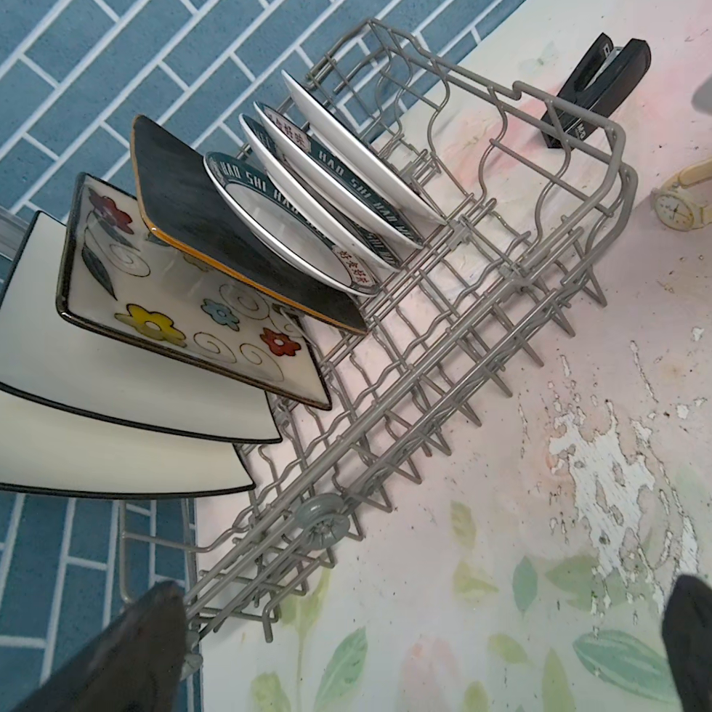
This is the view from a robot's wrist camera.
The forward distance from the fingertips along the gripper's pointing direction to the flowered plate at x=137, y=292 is 25 cm.
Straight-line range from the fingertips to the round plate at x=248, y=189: 35 cm.
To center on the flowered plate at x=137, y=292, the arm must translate left.
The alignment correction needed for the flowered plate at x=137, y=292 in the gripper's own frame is 20 cm left and 6 cm down.
